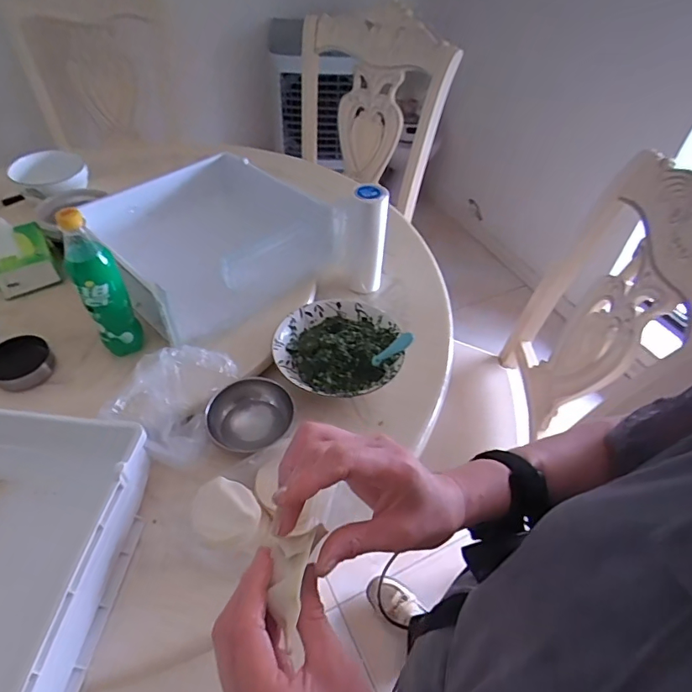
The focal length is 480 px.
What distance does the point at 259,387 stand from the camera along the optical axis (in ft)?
2.299

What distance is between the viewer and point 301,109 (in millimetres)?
1522

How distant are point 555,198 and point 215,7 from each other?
1212 mm

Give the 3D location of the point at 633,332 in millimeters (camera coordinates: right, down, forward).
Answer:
(461, -22, 763)

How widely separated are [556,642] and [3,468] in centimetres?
67.7

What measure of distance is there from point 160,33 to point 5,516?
135.3cm

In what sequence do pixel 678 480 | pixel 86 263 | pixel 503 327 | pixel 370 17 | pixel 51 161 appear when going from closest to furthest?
pixel 678 480 < pixel 86 263 < pixel 51 161 < pixel 370 17 < pixel 503 327

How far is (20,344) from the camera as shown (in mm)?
702

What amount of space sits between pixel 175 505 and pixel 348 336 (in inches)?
13.68

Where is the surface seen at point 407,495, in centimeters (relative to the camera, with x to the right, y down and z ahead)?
(3.7, 9.1, 28.8)

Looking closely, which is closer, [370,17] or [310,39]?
[370,17]

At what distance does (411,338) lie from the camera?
66.5 centimetres

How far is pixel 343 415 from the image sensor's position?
0.728 m

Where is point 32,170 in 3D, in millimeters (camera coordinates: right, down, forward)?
(-596, -334, 904)

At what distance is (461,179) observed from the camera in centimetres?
161.1

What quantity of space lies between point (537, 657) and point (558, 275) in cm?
92.7

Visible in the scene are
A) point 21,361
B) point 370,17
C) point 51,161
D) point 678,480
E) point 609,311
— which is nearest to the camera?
point 678,480

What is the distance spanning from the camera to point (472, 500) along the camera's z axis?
0.333 meters

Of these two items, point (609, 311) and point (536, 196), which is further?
point (536, 196)

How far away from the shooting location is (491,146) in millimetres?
1437

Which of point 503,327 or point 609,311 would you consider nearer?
point 609,311

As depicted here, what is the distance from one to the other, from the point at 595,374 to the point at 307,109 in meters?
1.196

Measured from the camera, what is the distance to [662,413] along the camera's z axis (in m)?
0.338
